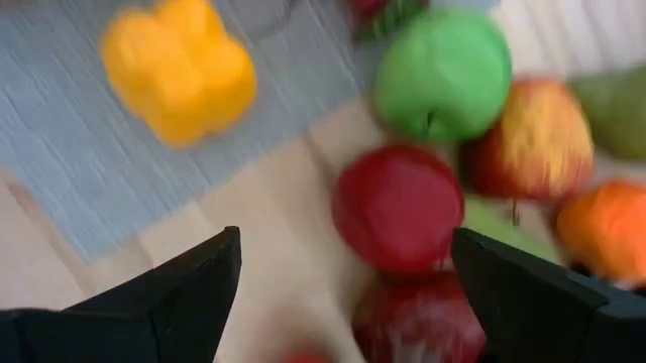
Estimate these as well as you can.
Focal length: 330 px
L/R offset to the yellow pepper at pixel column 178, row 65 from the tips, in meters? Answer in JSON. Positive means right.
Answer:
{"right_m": -0.076}
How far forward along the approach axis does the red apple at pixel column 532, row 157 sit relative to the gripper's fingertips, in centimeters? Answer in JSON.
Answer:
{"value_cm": 9.5}
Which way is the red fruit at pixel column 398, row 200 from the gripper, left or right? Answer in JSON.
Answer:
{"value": "right"}
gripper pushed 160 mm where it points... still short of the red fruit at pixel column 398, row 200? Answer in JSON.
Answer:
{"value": false}
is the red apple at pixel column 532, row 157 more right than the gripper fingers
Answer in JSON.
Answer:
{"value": true}
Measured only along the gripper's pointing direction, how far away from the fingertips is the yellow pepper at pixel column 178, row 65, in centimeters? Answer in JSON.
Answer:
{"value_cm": 6.4}
